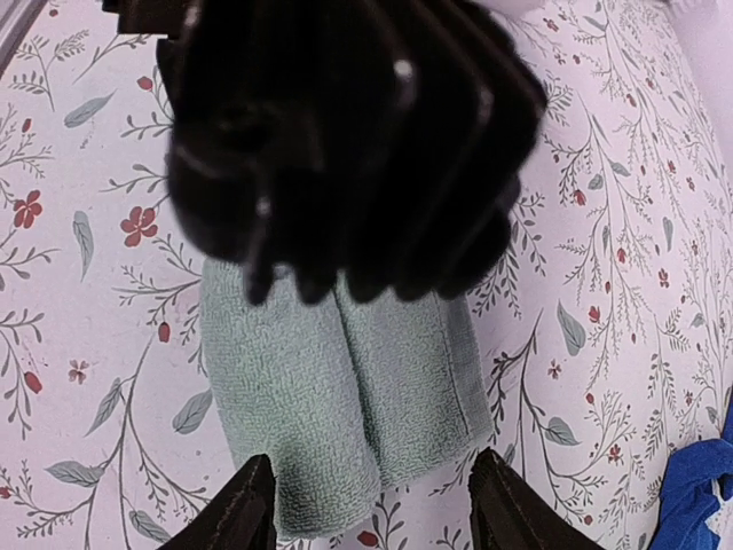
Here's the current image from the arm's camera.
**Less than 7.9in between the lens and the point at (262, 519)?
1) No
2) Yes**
2)

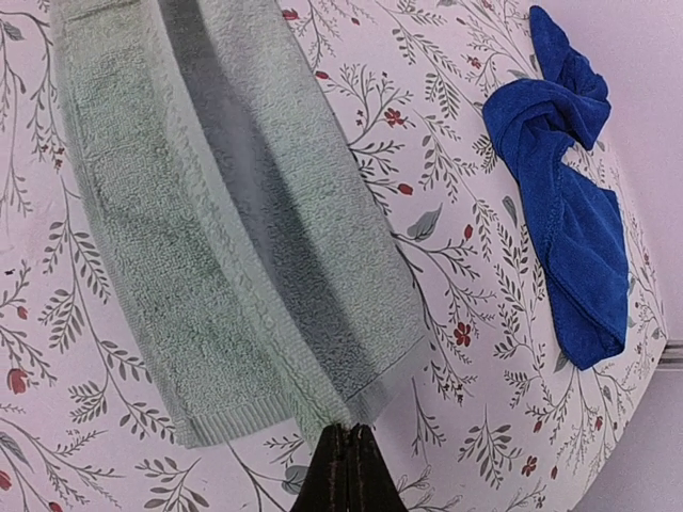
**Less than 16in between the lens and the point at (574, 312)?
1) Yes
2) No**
1)

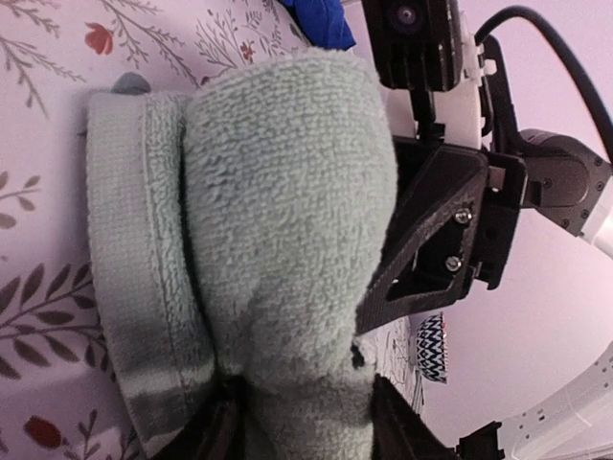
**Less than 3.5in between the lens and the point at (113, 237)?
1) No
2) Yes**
2)

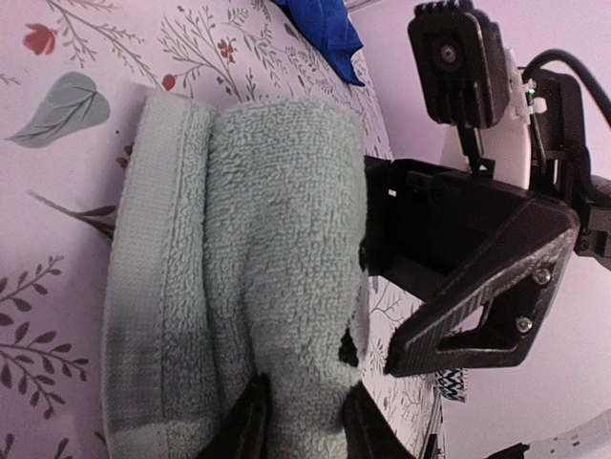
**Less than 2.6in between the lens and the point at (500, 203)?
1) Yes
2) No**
2)

